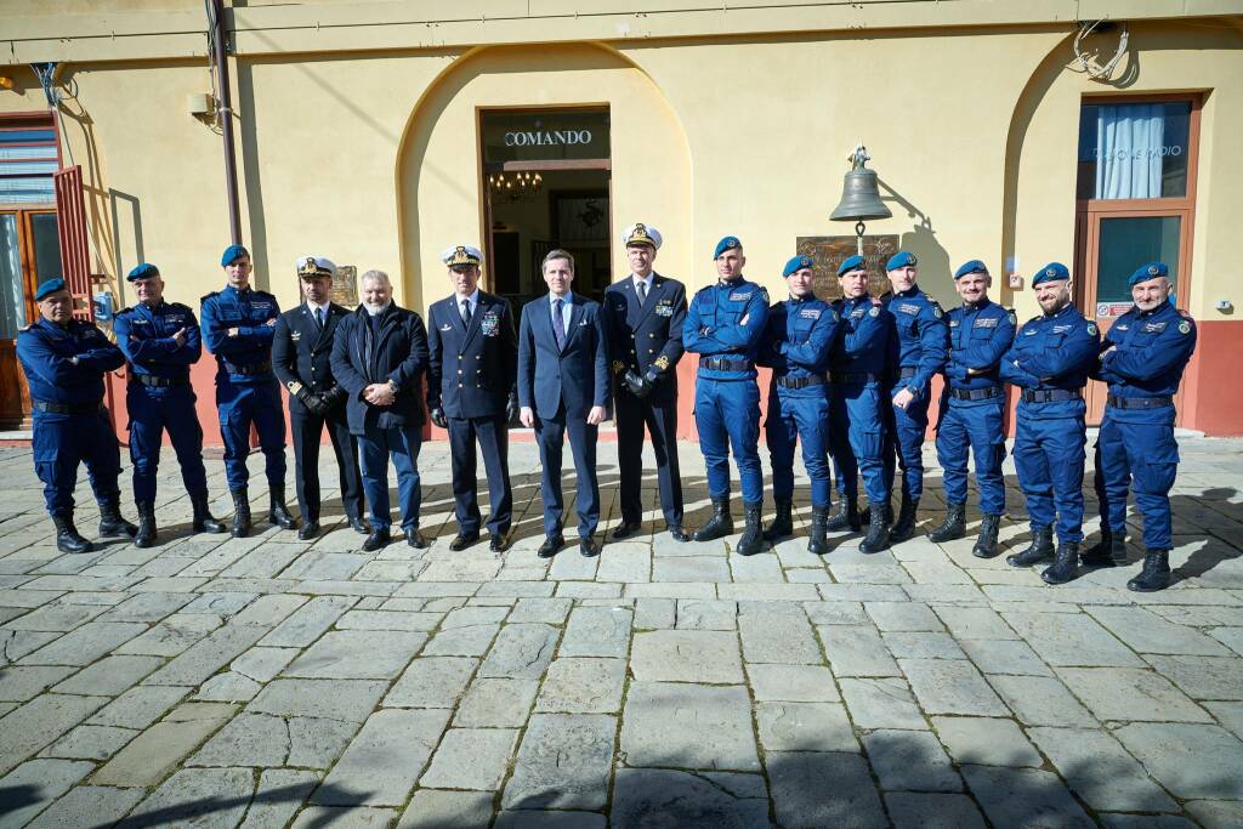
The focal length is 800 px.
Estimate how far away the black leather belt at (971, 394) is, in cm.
493.0
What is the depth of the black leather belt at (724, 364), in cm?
500.4
